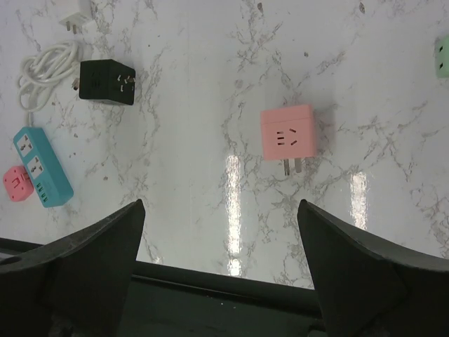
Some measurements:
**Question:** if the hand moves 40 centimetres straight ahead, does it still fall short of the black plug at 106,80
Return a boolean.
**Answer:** False

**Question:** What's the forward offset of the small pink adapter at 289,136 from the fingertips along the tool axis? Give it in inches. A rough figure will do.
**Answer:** 6 inches

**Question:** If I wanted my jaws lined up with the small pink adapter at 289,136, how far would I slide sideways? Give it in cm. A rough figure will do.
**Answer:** Right by 8 centimetres

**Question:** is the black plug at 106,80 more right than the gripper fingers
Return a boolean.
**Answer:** False

